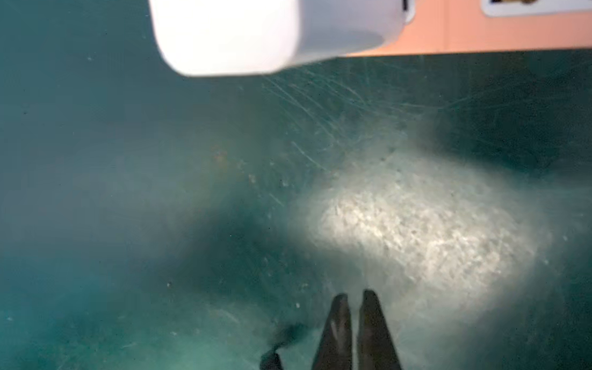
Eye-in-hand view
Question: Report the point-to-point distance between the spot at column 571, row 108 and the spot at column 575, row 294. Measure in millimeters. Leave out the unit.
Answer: 58

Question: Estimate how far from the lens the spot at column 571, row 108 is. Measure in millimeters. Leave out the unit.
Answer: 97

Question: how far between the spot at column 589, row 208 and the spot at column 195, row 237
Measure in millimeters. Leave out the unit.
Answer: 176

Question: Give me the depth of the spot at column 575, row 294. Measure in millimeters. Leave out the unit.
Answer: 116

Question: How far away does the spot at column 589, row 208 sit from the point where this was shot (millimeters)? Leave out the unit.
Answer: 105

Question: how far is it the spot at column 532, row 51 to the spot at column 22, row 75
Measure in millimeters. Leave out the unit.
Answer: 279

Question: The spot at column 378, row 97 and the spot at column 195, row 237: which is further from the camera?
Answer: spot at column 195, row 237

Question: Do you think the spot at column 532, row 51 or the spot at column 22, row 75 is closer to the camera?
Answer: spot at column 532, row 51

